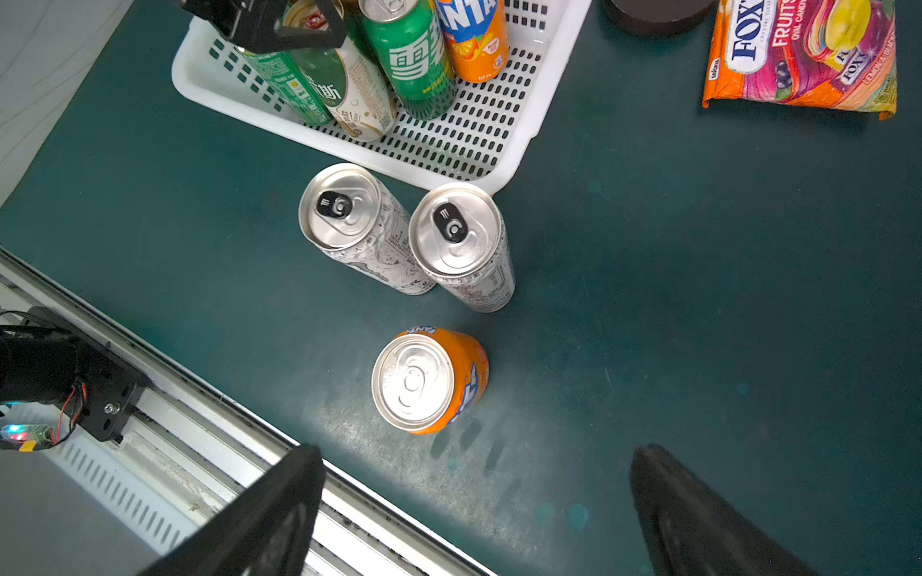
If the end effector should aim straight at the green Sprite can at (401, 25), what in-plane move is needed?
left 2.3in and up 5.8in
From the jaws, how far left or right is the drink can at (430, 375)?
left 1.0in
What is the distance that the fingertips are from the white perforated basket at (472, 145)?
12.9in
Distance from the end of the fingers to the orange aluminium Fanta can at (472, 20), please.
13.1in
What's the distance to the drink can at (430, 375) from the camera position?
7.9in
